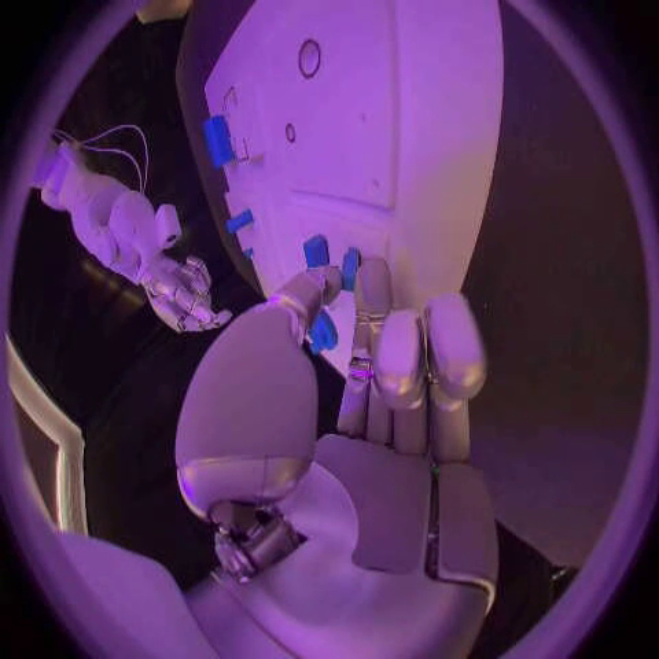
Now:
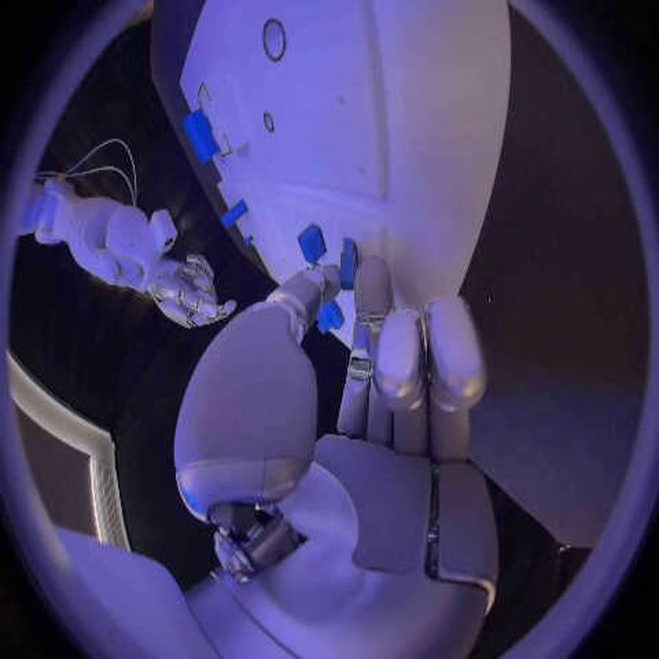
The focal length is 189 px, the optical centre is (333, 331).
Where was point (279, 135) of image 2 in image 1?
[299, 146]
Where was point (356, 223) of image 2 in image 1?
[362, 233]
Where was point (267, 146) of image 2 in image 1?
[284, 156]
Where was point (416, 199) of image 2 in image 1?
[420, 210]
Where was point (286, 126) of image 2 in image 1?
[307, 139]
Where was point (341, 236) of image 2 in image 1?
[345, 245]
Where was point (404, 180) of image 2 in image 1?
[410, 193]
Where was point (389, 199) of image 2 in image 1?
[395, 210]
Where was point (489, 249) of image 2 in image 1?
[483, 254]
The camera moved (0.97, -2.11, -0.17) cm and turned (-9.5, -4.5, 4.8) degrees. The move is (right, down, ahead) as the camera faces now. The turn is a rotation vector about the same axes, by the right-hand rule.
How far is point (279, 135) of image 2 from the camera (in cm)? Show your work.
Same point in image 1: (299, 146)
Lens distortion: too large to triangulate
Estimated depth: about 10.4 cm
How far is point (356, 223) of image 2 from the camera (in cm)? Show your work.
Same point in image 1: (362, 233)
Lens distortion: too large to triangulate
Estimated depth: about 11.8 cm
